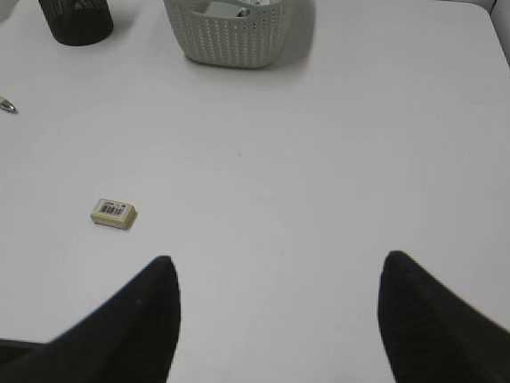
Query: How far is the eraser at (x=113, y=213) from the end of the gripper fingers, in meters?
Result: Something like 0.309 m.
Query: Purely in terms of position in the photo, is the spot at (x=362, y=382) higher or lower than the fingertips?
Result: In the photo, the spot at (x=362, y=382) appears lower than the fingertips.
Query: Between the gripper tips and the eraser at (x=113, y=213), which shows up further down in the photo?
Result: The gripper tips are further down in the photo.
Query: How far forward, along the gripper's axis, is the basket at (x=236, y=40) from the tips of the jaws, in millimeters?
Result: Something like 429 mm.
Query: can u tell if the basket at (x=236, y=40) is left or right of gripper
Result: The answer is left.
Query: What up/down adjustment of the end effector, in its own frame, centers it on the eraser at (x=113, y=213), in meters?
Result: It's 0.101 m down in the gripper's frame.
